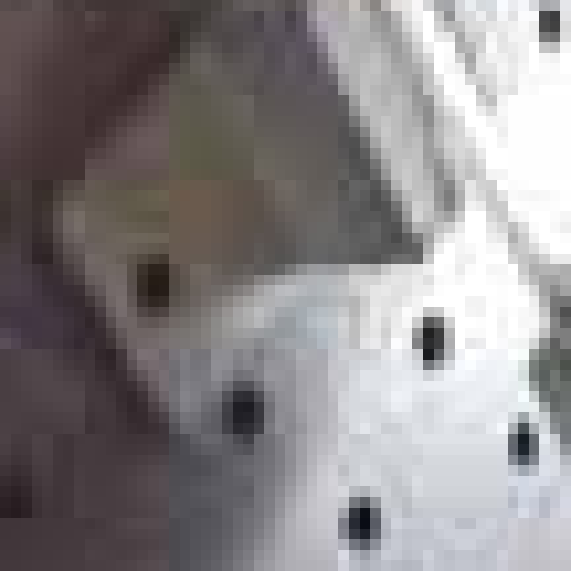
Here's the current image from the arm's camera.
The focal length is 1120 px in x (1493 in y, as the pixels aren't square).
Prompt: how far past the spot at pixel <26, 26> is the spot at pixel <459, 333>, depth-wise
Round it.
Response: 0.04 m

Prompt: Determine whether the spot at pixel <470, 470> or the spot at pixel <428, 47> is closer to the camera.
Response: the spot at pixel <428, 47>

Prompt: Give the 3D distance separating the spot at pixel <470, 470> and the spot at pixel <79, 68>. Round it.
Response: 0.08 m

Prompt: How far away does the spot at pixel <89, 216> sit from the point where this was shot? Round it.
Response: 0.14 m

Prompt: How far into the scene is the spot at pixel <26, 449>, counting from the camera? Round it.
Response: 0.14 m

